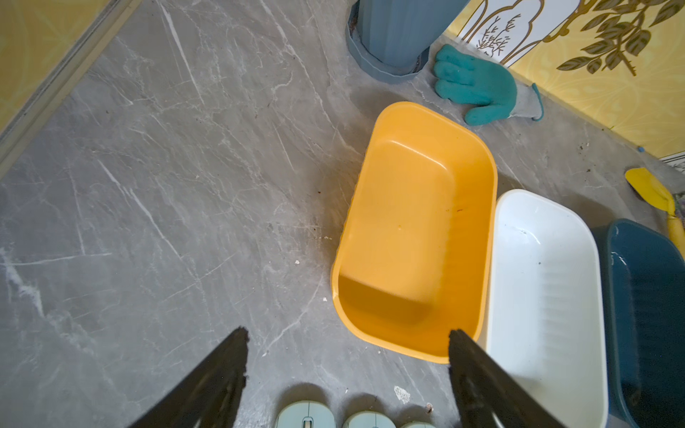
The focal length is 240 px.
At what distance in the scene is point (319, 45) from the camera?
340 millimetres

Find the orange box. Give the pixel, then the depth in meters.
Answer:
(478, 178), 0.306 meters

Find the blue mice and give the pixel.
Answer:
[304, 417]

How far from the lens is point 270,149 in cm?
28.9

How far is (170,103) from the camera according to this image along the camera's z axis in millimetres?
270

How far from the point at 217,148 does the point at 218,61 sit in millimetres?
109

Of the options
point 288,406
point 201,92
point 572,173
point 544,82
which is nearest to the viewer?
point 288,406

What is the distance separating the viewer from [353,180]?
0.31 m

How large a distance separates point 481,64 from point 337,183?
32.0 cm

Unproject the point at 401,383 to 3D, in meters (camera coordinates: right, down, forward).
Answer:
(0.064, 0.186, 0.270)

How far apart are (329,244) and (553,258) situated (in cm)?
32.6

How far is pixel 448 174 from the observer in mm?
342

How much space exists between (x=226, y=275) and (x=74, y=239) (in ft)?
0.44

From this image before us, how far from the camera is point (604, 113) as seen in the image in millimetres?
492

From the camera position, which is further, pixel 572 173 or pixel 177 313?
pixel 572 173

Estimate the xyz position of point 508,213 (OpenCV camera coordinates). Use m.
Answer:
(0.230, 0.007, 0.336)

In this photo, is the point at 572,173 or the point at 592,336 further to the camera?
the point at 572,173

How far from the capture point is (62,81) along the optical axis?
246 mm

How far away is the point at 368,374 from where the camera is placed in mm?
263
